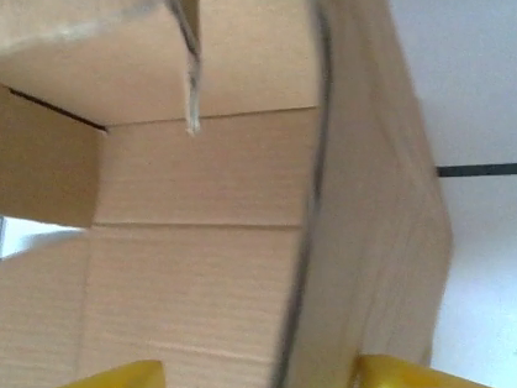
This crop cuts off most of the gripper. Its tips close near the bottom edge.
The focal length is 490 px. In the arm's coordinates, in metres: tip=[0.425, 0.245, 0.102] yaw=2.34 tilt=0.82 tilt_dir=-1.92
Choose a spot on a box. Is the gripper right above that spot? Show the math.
Box: pixel (258, 248)
Going straight down, the gripper lands at: (366, 358)
Offset right in the image: about -0.039 m
Offset up in the image: about 0.042 m
Image right, in the arm's axes = (cos(yaw), sin(yaw)) = (cos(2.34), sin(2.34)) = (-0.696, 0.718)
Image up, in the arm's axes = (-sin(yaw), cos(yaw)) = (-0.718, -0.696)
Move = offset right * image right + offset up * image up = -0.039 * (-0.696, 0.718) + 0.042 * (-0.718, -0.696) = (-0.003, -0.057) m
New position = tip + move = (0.425, 0.245) + (-0.003, -0.057) = (0.422, 0.188) m
Length of the move = sqrt((-0.003)^2 + (-0.057)^2) = 0.057 m
Lined up (within 0.02 m)? 0.057 >= 0.02, so no
